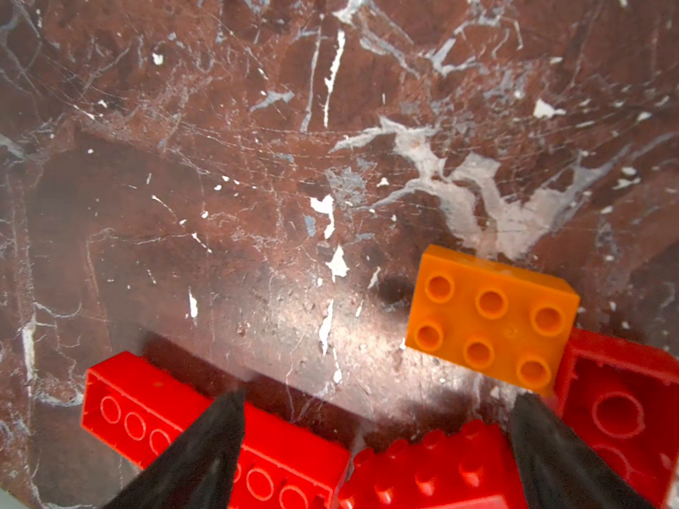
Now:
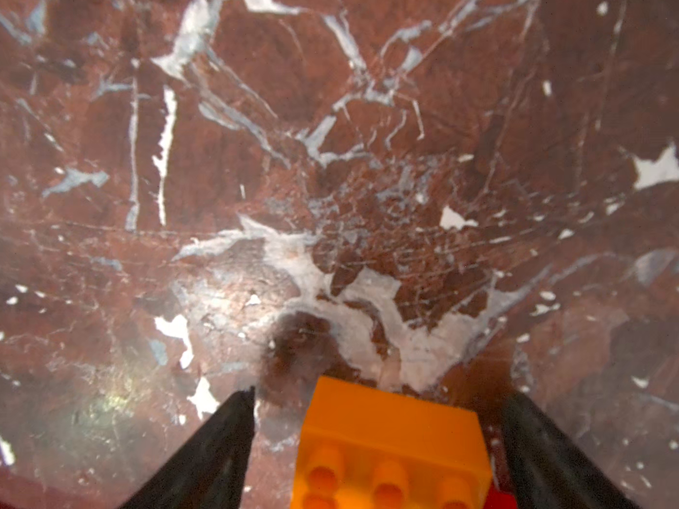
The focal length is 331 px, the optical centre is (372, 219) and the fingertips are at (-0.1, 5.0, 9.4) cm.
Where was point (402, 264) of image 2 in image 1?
[501, 148]
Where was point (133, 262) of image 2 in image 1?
[301, 155]
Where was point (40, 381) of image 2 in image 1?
[225, 249]
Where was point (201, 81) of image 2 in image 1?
[363, 24]
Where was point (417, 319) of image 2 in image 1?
[512, 195]
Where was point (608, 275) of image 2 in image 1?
out of view
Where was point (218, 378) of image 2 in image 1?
[351, 246]
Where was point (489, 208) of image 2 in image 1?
[575, 98]
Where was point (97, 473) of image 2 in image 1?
[252, 327]
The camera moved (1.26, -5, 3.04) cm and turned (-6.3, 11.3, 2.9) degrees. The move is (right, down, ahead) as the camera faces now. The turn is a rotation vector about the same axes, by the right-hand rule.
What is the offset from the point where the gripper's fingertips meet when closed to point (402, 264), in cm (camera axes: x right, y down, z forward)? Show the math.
Same point in image 1: (501, 148)
Lens distortion: small
Without the rotation = (501, 148) rotated by (6.3, -11.3, -2.9) degrees = (428, 109)
Parallax in y = 109 - 264 = -155 px
Pixels from centre = 109 - 219 = -110 px
Depth = (focal length × move down - pixels from centre × move ahead) / parallax = (331 × (-5) - (-110) × 3.04) / (-155) = (-1655 - (-334.4)) / (-155) = -1320.6 / (-155) = 8.5 cm
Right of the camera = (x - centre x) × depth / focal length = (402 - 372) × 8.5 / 331 = 0.8 cm
Down from the camera = (y - centre y) × depth / focal length = (264 - 219) × 8.5 / 331 = 1.2 cm
Offset = (right, down, depth) - fingertips = (0.8, 1.2, 8.5) - (-0.1, 5.0, 9.4) = (0.9, -3.8, -0.9) cm
If I closed now, would that point be between the fingertips? no
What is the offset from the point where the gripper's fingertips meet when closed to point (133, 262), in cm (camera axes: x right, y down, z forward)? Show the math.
Same point in image 1: (301, 155)
Lens distortion: small
Without the rotation = (301, 155) rotated by (6.3, -11.3, -2.9) degrees = (221, 116)
Parallax in y = 116 - 262 = -146 px
Pixels from centre = 116 - 219 = -103 px
Depth = (focal length × move down - pixels from centre × move ahead) / parallax = (331 × (-5) - (-103) × 3.04) / (-146) = (-1655 - (-313.12)) / (-146) = -1341.88 / (-146) = 9.2 cm
Right of the camera = (x - centre x) × depth / focal length = (133 - 372) × 9.2 / 331 = -6.6 cm
Down from the camera = (y - centre y) × depth / focal length = (262 - 219) × 9.2 / 331 = 1.2 cm
Offset = (right, down, depth) - fingertips = (-6.6, 1.2, 9.2) - (-0.1, 5.0, 9.4) = (-6.5, -3.8, -0.2) cm
If I closed now, would that point be between the fingertips? no
